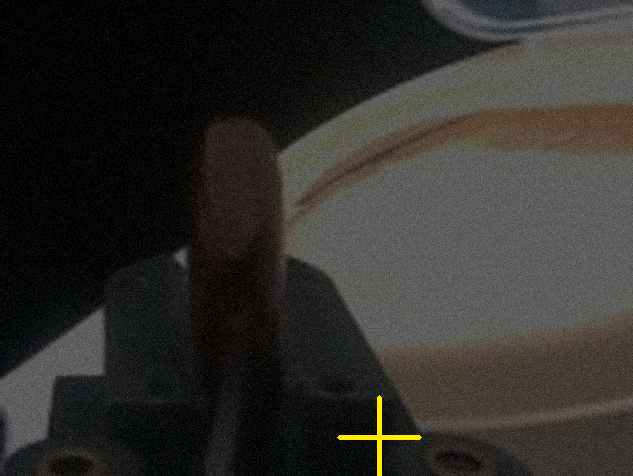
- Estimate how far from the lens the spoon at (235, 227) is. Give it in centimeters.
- Somewhere near 8.2 centimeters.
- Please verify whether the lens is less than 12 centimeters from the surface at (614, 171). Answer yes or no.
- no
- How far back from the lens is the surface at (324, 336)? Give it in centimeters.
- It's about 9.0 centimeters away.
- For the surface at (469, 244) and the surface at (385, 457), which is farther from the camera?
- The surface at (469, 244) is more distant.
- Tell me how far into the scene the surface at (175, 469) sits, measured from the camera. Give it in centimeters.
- Close to 7.8 centimeters.
